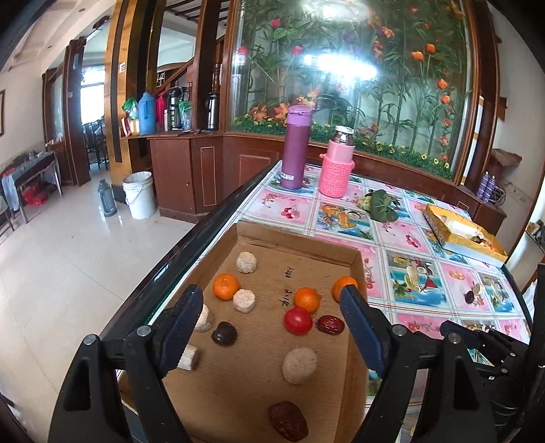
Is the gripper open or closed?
The gripper is open.
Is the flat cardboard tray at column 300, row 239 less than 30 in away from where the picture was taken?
yes
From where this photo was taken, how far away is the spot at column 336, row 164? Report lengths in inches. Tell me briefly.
Close to 19.2 in.
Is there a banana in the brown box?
No
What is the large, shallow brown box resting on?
A table with a patterned cloth
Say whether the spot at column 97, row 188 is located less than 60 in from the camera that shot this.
no
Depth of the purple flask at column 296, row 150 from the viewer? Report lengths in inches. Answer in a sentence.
It's 20.0 in away.
